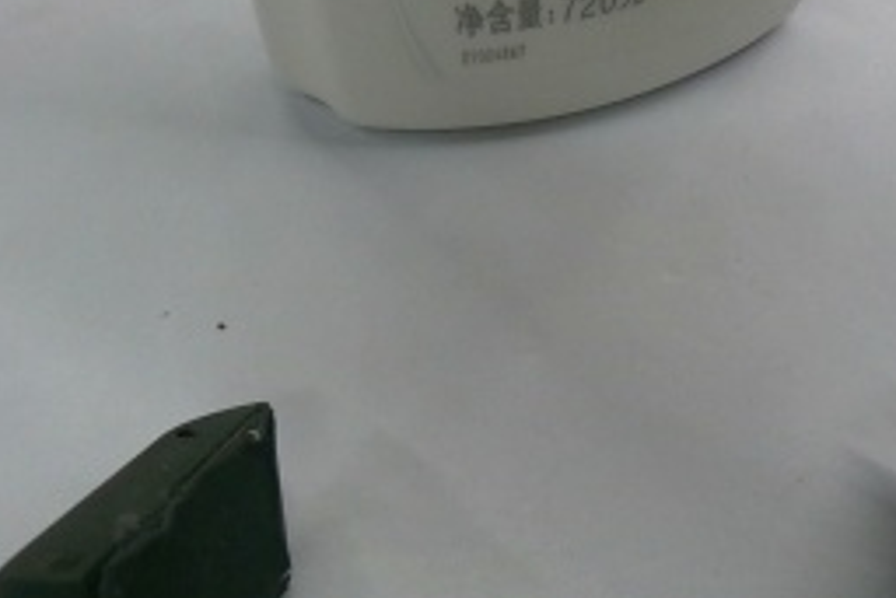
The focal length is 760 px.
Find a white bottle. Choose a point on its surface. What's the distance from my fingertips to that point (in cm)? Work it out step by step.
Where the fingertips would meet: at (601, 442), depth: about 11.2 cm
White bottle: at (425, 54), depth: about 11.6 cm
Forward = object depth - fingertip depth = 11.6 - 11.2 = 0.4 cm
Right of the fingertips: about -2.6 cm
Down from the fingertips: about -5.9 cm
Straight-line distance = sqrt(forward^2 + right^2 + down^2) = sqrt(0.4^2 + (-2.6)^2 + (-5.9)^2) = 6.5 cm
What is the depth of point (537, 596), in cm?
9.9
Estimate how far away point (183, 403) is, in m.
0.111
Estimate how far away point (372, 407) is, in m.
0.110
